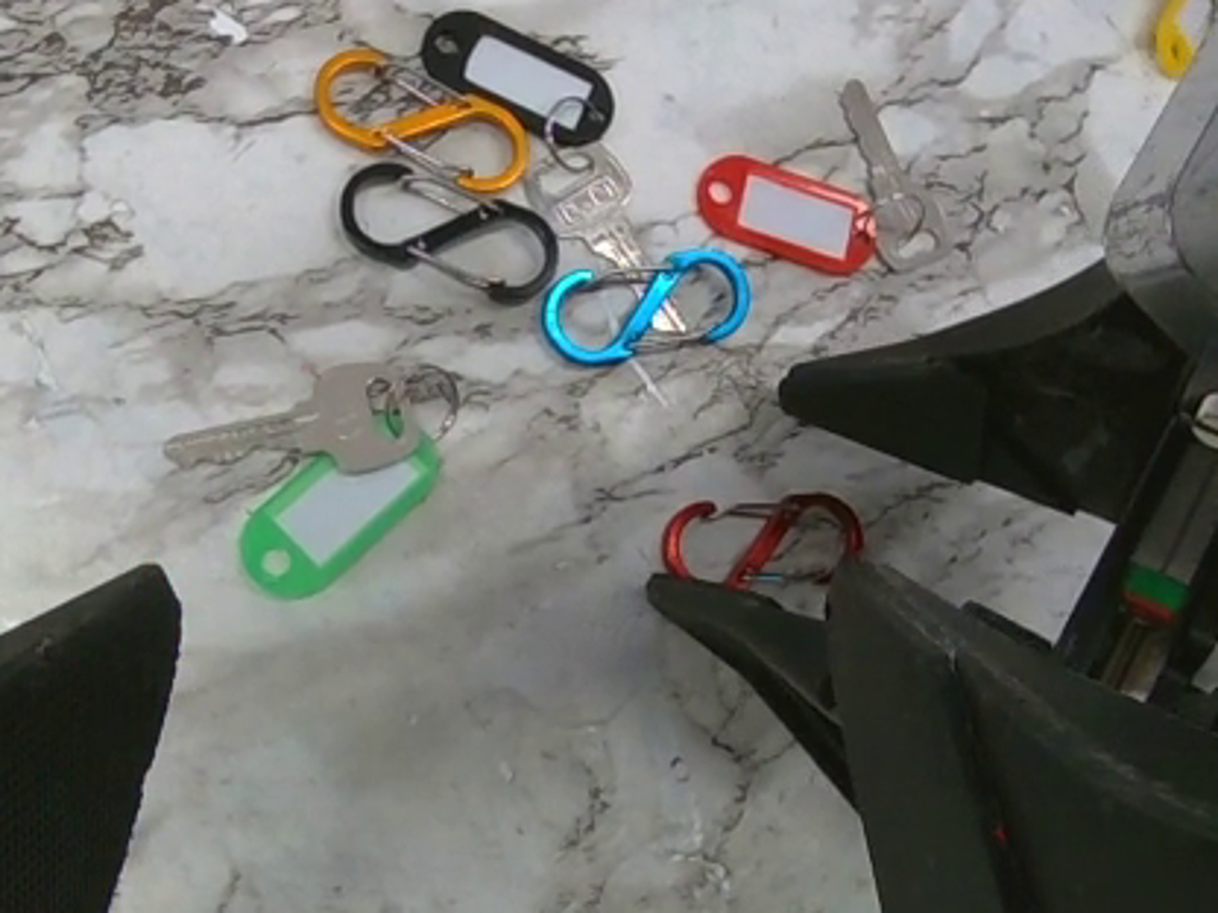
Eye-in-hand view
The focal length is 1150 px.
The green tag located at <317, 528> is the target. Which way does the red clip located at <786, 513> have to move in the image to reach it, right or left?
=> left
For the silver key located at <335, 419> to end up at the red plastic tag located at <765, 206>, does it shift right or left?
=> right
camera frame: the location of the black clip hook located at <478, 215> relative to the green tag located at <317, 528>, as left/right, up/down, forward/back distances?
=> right 3.3 cm, up 7.1 cm and forward 1.8 cm
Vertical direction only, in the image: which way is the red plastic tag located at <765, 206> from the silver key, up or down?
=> up
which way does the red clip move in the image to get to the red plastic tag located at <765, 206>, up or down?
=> up
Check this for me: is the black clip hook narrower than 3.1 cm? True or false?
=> true
